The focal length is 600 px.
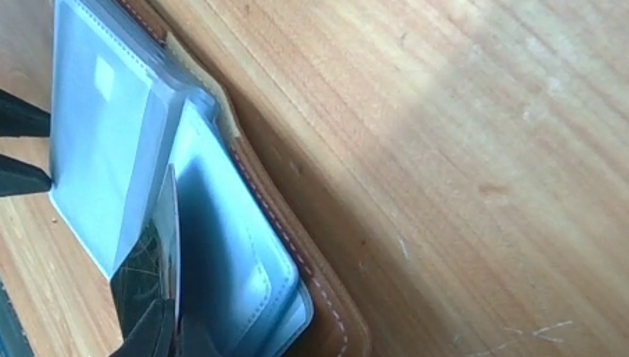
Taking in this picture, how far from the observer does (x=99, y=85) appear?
0.557 feet

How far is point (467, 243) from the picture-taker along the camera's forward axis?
0.113 metres

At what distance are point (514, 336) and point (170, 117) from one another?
9.3 centimetres

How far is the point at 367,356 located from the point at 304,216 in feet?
0.114

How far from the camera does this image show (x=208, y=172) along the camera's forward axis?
0.141 m

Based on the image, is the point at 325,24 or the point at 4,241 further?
the point at 4,241

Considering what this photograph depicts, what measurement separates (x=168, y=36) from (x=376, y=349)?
0.314ft

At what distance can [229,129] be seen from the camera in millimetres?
145

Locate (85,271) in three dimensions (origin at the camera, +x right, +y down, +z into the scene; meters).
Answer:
(-0.103, 0.042, 0.254)

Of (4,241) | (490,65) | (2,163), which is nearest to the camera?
(490,65)

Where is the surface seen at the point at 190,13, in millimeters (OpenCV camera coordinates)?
(-33, -43, 158)

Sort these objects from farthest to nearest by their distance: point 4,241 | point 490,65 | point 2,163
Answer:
point 4,241
point 2,163
point 490,65

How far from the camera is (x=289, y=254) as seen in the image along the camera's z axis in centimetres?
12.9

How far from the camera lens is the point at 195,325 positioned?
0.383 ft

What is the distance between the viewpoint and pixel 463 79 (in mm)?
108

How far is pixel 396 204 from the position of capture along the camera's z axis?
12.3 cm

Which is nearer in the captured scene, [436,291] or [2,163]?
[436,291]

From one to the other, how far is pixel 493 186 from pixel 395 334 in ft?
0.131

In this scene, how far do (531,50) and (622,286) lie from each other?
1.47 inches

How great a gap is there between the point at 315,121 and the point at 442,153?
3.1 cm

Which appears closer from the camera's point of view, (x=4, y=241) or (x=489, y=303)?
(x=489, y=303)

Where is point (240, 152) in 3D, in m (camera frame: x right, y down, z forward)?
(-0.018, -0.006, 0.141)

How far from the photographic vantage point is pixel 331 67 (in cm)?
12.7
